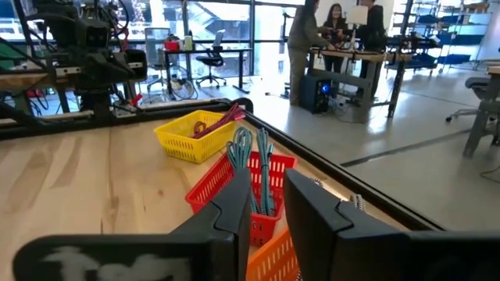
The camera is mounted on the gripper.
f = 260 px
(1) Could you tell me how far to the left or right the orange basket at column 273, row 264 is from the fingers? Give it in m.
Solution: 0.012m to the right
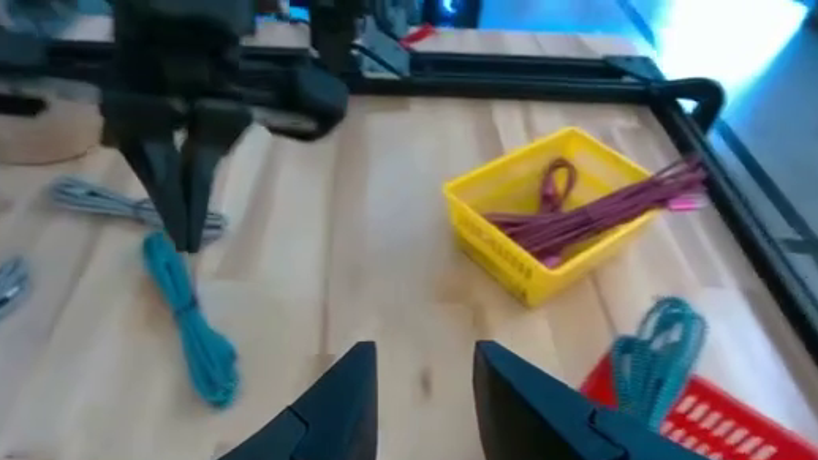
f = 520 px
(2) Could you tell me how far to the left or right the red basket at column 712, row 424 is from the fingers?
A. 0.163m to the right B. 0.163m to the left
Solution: A
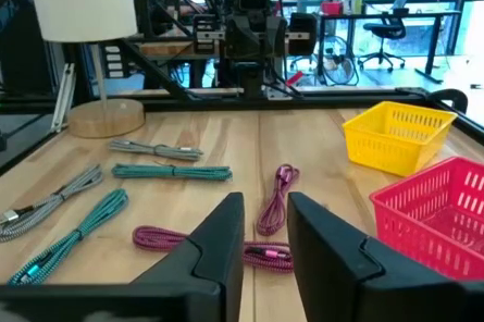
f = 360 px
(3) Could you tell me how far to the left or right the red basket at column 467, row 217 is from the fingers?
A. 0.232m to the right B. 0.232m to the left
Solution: A
